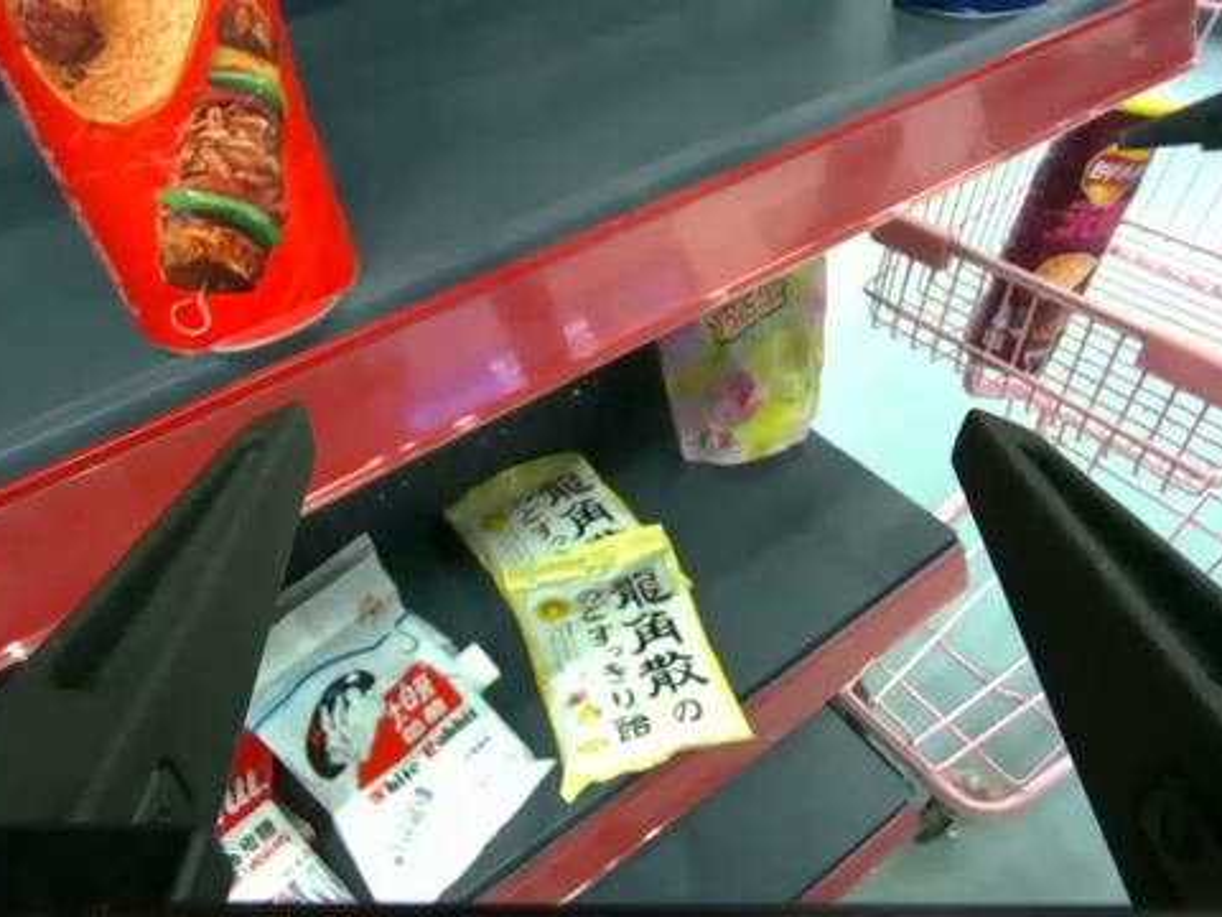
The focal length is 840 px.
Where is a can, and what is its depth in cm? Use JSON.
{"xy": [151, 80], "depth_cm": 18.2}
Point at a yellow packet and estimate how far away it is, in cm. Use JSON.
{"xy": [642, 704], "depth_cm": 57.5}
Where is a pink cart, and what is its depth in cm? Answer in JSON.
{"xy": [1179, 385], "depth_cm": 52.0}
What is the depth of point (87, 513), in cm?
21.3
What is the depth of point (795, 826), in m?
0.914
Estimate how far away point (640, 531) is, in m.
0.689
